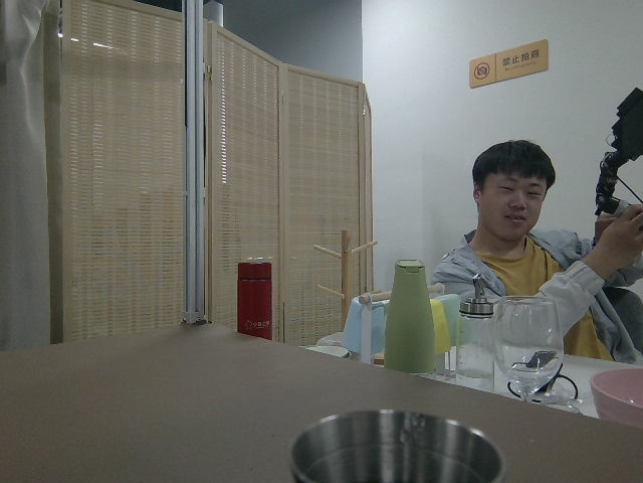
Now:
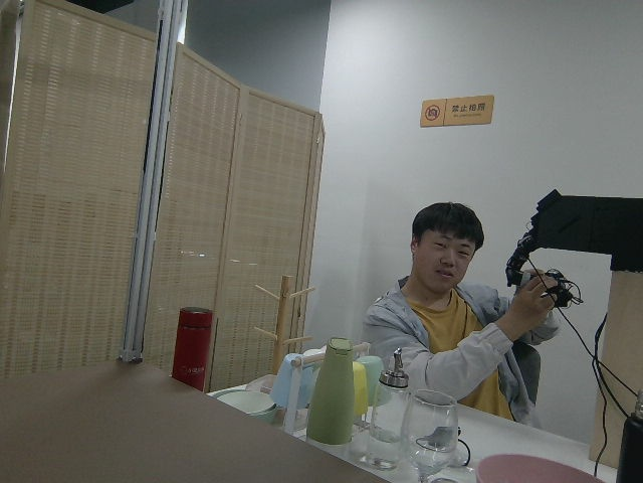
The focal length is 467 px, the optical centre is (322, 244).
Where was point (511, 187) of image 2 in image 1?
[580, 133]
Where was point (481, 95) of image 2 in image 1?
[533, 41]
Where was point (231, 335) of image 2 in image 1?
[299, 318]
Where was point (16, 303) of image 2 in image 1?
[86, 293]
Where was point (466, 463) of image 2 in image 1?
[574, 397]
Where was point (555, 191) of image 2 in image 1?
[636, 89]
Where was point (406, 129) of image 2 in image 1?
[455, 93]
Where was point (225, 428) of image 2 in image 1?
[295, 362]
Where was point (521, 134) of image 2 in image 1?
[584, 74]
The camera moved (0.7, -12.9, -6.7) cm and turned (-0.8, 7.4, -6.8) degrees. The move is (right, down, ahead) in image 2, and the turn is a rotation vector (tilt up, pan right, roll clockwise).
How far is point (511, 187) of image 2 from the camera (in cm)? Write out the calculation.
Match in image 1: (580, 133)
Lens distortion: small
Corrected for the turn = (580, 133) rotated by (0.8, -7.4, 6.8) degrees = (518, 159)
Disparity in y = 159 - 187 = -28 px
Pixels from centre = 159 - 244 = -85 px
Depth = (focal length × move down - pixels from centre × move ahead) / disparity = (467 × (-12.9) - (-85) × (-6.7)) / (-28) = (-6024.3 - 569.5) / (-28) = -6593.8 / (-28) = 235.5 cm
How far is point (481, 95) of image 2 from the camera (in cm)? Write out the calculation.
Match in image 1: (533, 41)
Lens distortion: small
Corrected for the turn = (533, 41) rotated by (0.8, -7.4, 6.8) degrees = (487, 66)
Disparity in y = 66 - 95 = -29 px
Pixels from centre = 66 - 244 = -178 px
Depth = (focal length × move down - pixels from centre × move ahead) / disparity = (467 × (-12.9) - (-178) × (-6.7)) / (-29) = (-6024.3 - 1192.6) / (-29) = -7216.9 / (-29) = 248.9 cm
